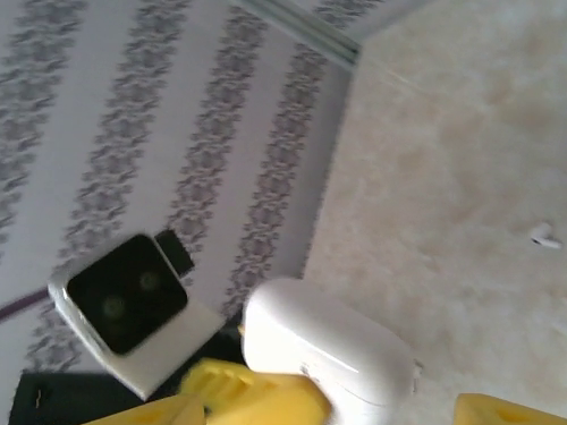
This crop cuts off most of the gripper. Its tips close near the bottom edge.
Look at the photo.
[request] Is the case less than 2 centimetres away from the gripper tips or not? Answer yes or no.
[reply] No.
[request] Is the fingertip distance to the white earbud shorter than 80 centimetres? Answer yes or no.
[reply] Yes.
